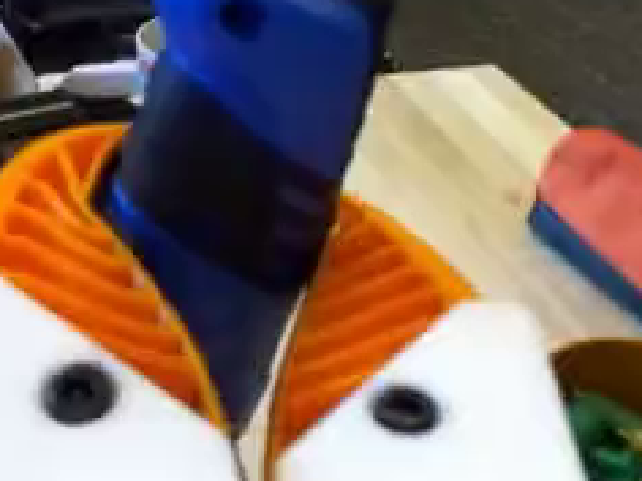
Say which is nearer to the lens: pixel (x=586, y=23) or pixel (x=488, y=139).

pixel (x=488, y=139)

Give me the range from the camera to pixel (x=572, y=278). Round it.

~79 centimetres

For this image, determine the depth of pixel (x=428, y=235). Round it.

~82 centimetres

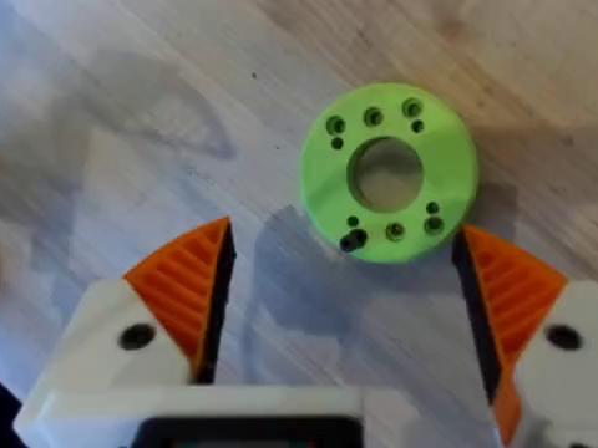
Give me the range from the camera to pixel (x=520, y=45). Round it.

~21 centimetres

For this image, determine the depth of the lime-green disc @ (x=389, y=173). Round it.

~24 centimetres

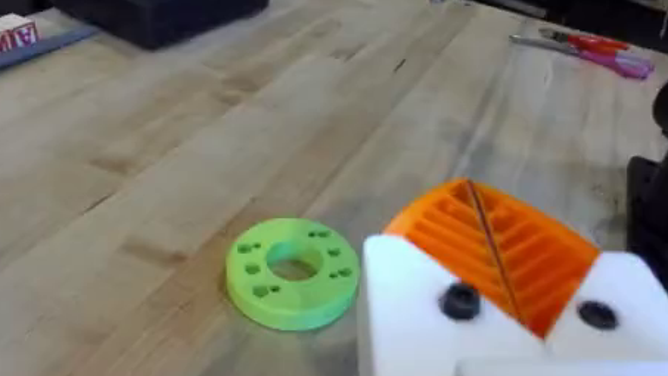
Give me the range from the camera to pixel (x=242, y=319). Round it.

~34 centimetres

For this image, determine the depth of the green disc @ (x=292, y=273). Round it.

~37 centimetres

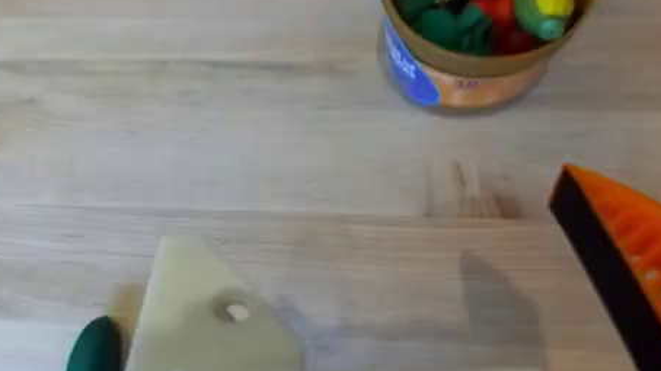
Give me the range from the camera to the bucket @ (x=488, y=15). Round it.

~42 centimetres

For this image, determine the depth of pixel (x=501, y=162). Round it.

~45 centimetres

